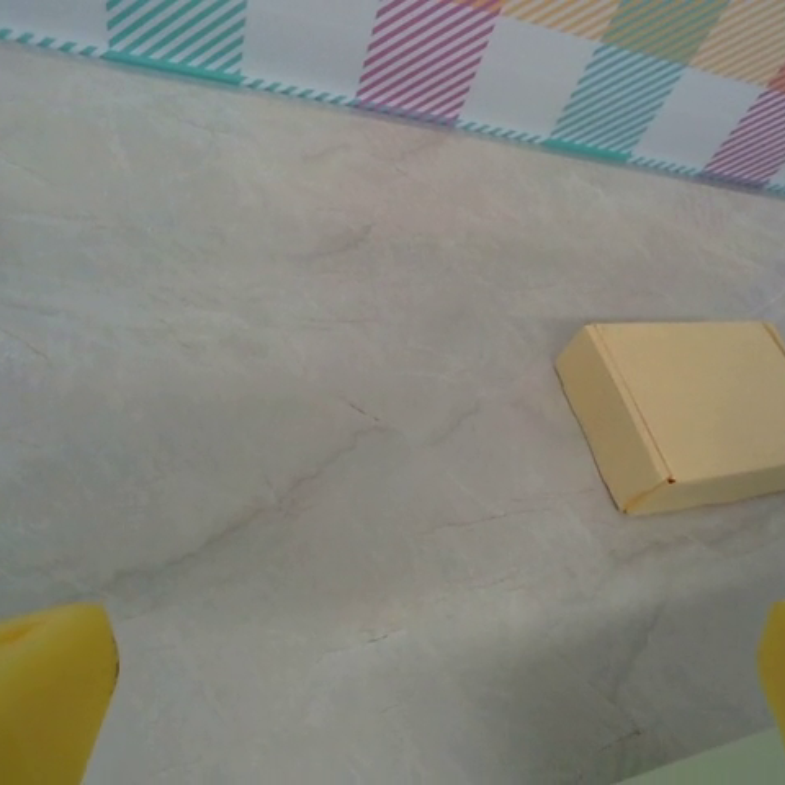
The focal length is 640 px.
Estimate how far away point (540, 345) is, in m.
0.40
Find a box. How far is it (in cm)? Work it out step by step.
Location: (699, 412)
Edge pixels: (690, 323), (719, 501)
Apparent span = sqrt((719 - 690)^2 + (501 - 323)^2) = 180 px
Real span ≈ 10.9 cm
Depth = focal length * real span / apparent span = 640 * 10.9 / 180 = 38.8 cm
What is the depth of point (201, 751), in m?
0.23
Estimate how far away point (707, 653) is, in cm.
32.2
